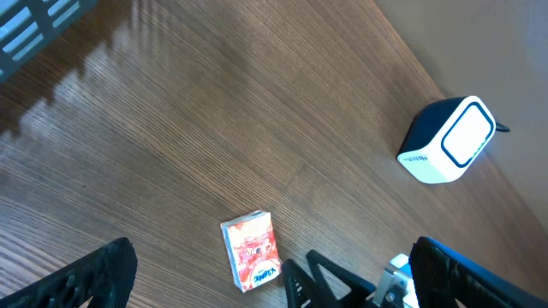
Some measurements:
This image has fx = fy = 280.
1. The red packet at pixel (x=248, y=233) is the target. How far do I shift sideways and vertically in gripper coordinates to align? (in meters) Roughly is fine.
0.03 meters to the left, 0.13 meters down.
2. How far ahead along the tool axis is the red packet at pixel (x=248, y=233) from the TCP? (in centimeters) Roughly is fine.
16 centimeters.
